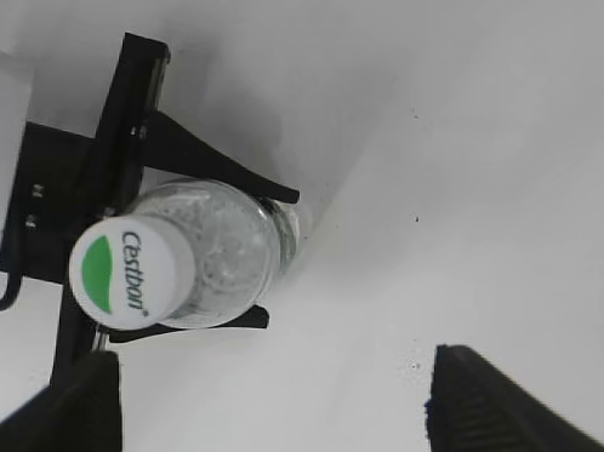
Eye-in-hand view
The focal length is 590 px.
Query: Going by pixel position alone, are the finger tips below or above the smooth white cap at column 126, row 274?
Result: Below
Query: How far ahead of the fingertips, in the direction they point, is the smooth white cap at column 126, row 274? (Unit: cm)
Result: Approximately 4.5 cm
